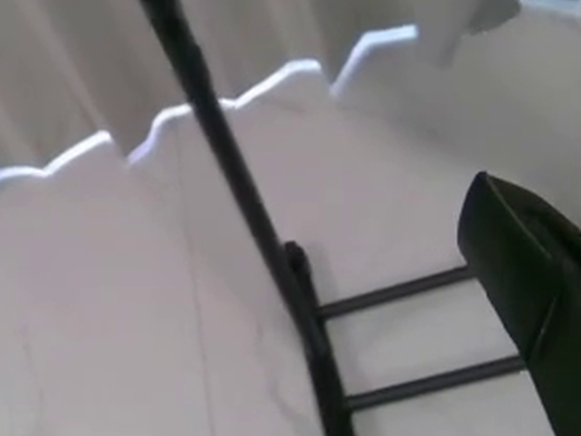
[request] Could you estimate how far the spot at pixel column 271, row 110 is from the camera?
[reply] 126 cm.
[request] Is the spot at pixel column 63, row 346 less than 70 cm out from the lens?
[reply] Nope.
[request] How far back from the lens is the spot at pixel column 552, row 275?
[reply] 19 cm.
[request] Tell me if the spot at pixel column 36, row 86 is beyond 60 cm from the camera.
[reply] Yep.
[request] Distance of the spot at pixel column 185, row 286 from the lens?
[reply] 104 cm.
